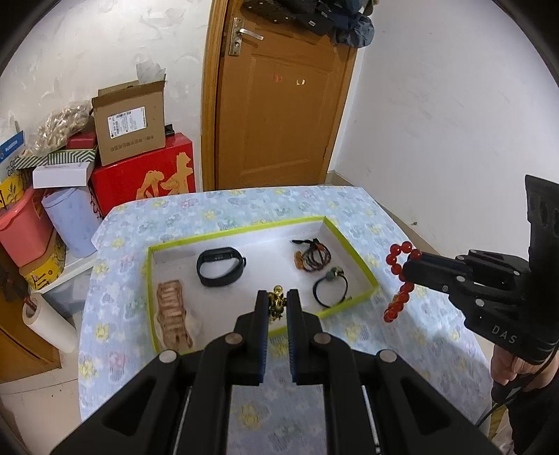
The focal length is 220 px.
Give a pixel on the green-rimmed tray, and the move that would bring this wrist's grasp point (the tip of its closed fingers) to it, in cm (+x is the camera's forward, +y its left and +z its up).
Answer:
(332, 287), offset (15.6, -7.7, -3.0)

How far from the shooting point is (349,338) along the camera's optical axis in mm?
233

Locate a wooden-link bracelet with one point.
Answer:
[174, 315]

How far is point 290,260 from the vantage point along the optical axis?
312 mm

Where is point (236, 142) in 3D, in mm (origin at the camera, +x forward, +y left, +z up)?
(927, 189, 460)

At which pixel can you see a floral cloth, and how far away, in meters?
(224, 207), 0.385 meters

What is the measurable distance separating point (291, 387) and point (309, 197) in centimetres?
36.2

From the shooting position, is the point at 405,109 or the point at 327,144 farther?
the point at 327,144

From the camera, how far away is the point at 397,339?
23.5cm

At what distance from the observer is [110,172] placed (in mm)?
527

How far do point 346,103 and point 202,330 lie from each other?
1.471 meters

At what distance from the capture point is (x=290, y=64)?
771mm

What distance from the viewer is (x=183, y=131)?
2.513 feet

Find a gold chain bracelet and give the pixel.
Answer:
(277, 303)

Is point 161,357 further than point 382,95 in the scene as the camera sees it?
No

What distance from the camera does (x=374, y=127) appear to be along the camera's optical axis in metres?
1.128

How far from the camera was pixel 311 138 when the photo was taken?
1199 millimetres

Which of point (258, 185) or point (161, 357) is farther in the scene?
point (258, 185)

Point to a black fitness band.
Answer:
(221, 267)

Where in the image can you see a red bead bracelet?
(403, 297)

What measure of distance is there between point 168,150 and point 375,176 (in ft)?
3.993

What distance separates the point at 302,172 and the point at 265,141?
40.8 cm

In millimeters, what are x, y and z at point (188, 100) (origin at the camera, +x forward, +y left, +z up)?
(685, 357, 567)
